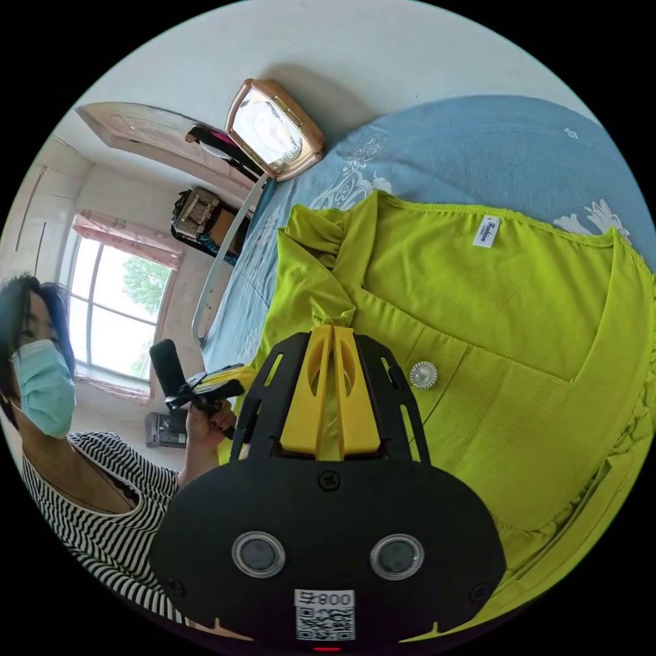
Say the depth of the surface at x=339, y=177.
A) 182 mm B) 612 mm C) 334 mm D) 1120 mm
C
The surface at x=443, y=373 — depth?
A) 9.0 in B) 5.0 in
B
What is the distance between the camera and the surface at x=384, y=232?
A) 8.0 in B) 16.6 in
A
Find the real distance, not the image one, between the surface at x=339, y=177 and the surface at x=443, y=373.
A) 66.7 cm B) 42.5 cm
B
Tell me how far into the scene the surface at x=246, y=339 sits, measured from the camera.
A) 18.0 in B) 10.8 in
A
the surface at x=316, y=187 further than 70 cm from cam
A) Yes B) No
B
